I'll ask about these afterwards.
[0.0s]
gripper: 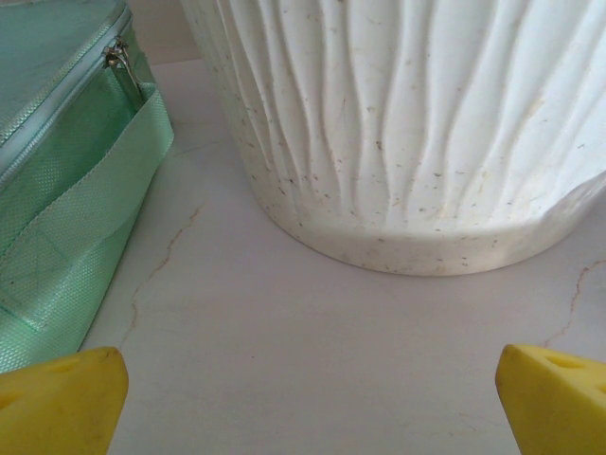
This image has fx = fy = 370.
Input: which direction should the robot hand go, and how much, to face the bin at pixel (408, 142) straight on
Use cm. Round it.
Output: 3 centimeters right, 4 centimeters up.
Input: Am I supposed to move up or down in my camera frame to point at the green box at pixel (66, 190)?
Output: Up.
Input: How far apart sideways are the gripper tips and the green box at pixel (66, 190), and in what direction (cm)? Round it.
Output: 10 centimeters left.
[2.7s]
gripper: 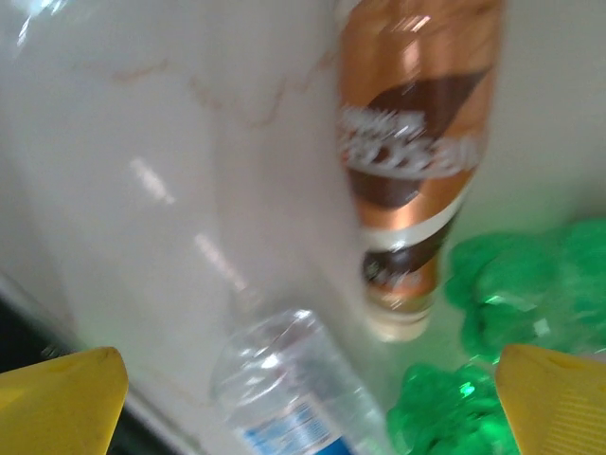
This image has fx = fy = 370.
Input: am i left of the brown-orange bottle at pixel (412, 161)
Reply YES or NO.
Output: YES.
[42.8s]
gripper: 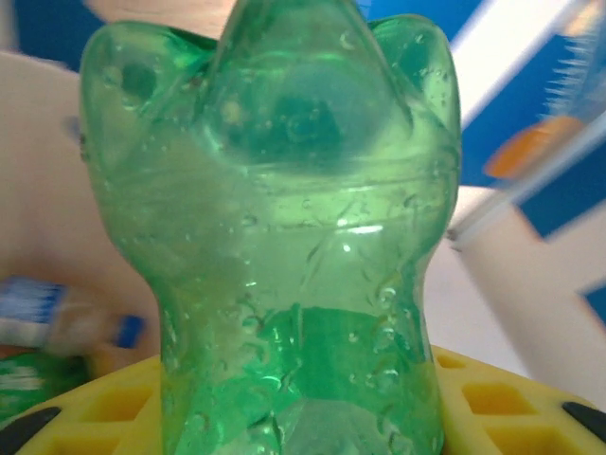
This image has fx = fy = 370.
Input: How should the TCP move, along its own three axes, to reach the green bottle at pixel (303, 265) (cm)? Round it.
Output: 0 centimeters left, 4 centimeters up, 1 centimeter back.
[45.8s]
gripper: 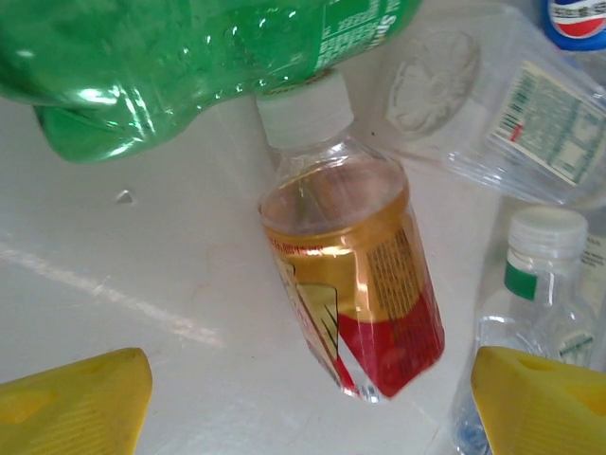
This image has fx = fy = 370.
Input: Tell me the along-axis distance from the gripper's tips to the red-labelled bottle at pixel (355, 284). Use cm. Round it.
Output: 4 centimeters.
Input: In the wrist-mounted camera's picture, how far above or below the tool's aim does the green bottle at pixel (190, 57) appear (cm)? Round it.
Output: 7 centimeters up.
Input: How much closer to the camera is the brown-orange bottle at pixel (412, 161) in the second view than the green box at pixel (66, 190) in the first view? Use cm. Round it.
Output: 3 centimeters.
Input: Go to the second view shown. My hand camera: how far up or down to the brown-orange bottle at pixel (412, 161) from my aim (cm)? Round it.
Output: 4 centimeters up.
